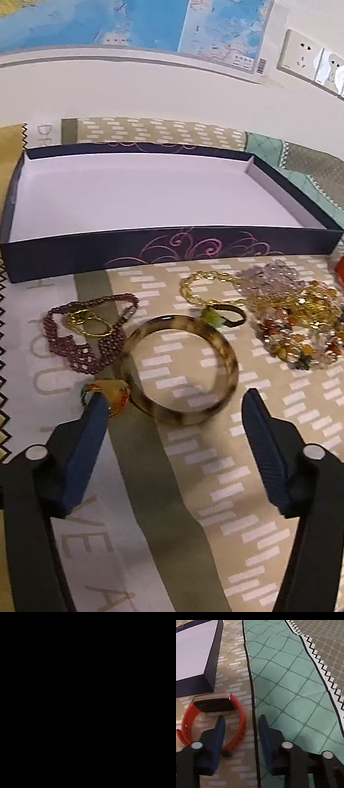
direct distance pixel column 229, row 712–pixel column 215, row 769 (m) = 0.078
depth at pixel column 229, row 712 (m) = 0.141
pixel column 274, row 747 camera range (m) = 0.084
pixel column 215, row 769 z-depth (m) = 0.070
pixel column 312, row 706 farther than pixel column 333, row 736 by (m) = 0.020
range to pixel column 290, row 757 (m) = 0.074
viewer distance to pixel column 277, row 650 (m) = 0.178
